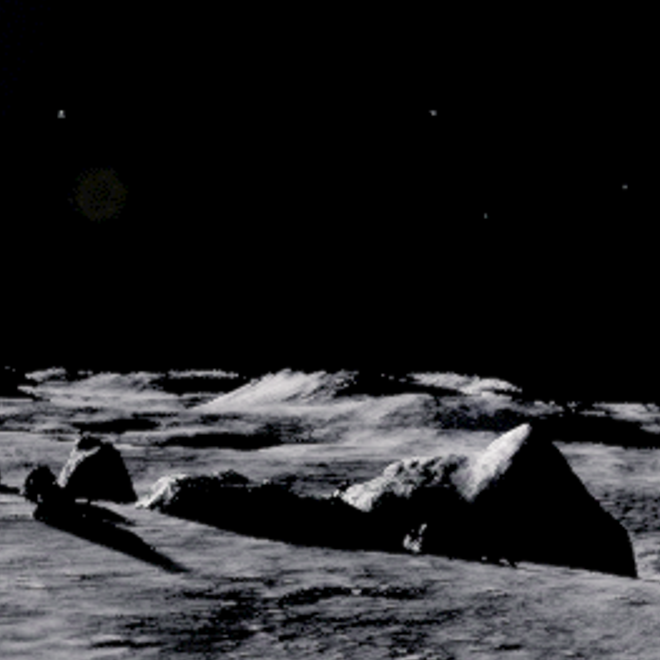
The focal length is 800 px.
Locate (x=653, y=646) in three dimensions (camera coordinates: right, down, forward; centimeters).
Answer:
(798, 801, 2125)

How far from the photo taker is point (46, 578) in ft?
68.8

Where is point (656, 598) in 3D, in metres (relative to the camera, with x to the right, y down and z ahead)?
(10.31, 8.72, 27.17)

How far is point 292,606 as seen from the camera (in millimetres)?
21238

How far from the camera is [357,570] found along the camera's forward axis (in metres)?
26.0

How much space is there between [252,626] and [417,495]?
2138cm

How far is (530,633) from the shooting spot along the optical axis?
2114cm

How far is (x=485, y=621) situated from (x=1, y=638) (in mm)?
12196

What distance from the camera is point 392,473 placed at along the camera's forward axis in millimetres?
42851

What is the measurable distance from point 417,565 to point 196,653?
480 inches

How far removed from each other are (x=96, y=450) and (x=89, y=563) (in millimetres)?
33471

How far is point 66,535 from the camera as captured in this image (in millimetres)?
25686

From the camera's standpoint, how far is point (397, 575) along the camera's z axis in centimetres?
2589

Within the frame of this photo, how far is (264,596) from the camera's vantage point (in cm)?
2186

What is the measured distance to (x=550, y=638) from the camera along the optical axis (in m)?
20.9

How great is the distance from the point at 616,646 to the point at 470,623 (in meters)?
3.50

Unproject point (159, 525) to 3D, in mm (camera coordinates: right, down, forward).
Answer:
(-6488, 7402, 29682)
